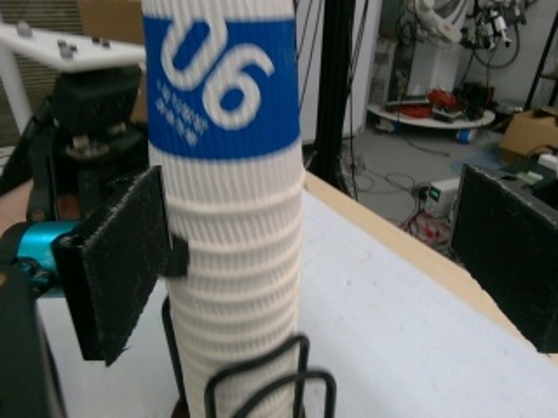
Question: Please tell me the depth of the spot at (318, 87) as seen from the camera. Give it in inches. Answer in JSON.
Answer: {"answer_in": 58.0}

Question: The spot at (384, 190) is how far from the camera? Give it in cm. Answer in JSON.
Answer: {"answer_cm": 208.3}

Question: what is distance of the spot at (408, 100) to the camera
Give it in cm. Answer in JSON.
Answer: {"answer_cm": 287.1}

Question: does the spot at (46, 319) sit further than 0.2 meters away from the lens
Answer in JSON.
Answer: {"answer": true}

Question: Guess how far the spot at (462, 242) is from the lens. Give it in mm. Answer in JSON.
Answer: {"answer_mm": 103}

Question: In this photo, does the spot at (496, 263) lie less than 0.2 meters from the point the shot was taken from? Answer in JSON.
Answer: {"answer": true}

